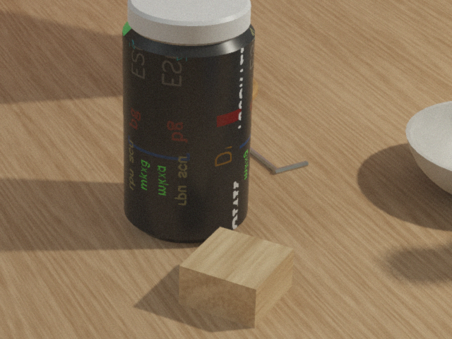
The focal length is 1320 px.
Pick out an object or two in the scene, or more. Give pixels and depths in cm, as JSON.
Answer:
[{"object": "jar", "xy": [187, 116], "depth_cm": 77.0}, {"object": "block", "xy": [236, 276], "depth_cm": 74.0}]

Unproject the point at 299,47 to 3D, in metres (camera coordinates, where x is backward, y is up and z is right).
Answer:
(-1.092, 0.101, 0.060)

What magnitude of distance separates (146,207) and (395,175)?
19.1 centimetres

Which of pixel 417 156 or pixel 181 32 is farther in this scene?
pixel 417 156

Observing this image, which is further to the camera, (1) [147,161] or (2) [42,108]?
(2) [42,108]

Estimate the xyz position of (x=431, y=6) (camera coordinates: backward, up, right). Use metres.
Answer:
(-1.184, 0.146, 0.184)

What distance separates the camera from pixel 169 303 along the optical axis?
29.93 inches

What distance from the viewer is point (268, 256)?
759 millimetres

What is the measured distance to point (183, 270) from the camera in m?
0.748

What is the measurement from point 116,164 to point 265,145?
108mm

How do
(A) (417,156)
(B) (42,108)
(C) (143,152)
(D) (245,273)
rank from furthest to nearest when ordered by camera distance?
(B) (42,108), (A) (417,156), (C) (143,152), (D) (245,273)

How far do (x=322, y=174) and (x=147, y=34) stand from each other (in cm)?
19.8

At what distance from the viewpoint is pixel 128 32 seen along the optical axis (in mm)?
775

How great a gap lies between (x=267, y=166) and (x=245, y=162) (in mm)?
96

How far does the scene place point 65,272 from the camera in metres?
0.786

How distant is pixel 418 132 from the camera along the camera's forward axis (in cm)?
90.1

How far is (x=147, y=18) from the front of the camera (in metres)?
0.753

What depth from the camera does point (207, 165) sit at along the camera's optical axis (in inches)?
31.02
